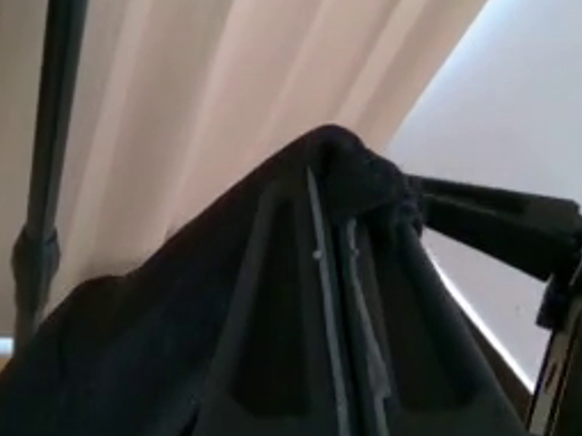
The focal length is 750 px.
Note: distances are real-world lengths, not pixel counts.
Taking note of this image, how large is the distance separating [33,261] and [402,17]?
83.5cm

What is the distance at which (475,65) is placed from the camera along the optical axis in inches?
54.13

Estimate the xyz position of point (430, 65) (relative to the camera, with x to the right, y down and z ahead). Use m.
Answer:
(0.264, -0.292, 1.430)

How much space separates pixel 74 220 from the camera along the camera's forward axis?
109.0 cm

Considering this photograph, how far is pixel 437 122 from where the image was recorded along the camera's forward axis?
1493 mm

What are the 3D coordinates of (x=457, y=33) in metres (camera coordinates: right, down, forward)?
(0.304, -0.340, 1.379)

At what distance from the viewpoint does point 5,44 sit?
777mm

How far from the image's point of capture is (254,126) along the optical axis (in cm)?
117.8

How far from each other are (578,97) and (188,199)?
0.666 metres

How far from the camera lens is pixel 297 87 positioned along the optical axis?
116.9cm

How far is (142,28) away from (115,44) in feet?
0.234

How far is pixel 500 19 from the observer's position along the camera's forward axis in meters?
1.302

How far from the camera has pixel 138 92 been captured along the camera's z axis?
0.977m

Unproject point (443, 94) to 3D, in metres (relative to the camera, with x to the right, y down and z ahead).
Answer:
(0.294, -0.240, 1.454)

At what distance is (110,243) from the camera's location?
1.268 metres
